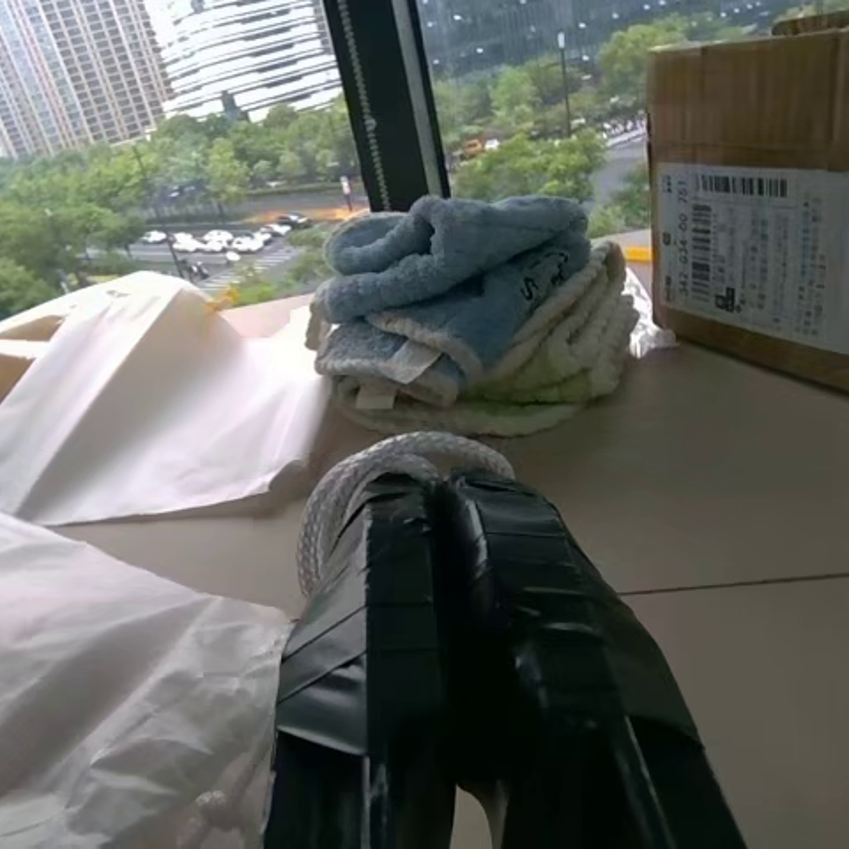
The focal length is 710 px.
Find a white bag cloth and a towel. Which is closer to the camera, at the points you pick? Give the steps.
White bag cloth: pixel (45, 688), depth ≈ 15.6 cm
Towel: pixel (391, 260), depth ≈ 33.3 cm
Depths: 15.6 < 33.3
Closer: white bag cloth
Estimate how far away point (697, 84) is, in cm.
29.9
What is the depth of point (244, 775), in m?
0.133
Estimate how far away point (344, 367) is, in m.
0.329
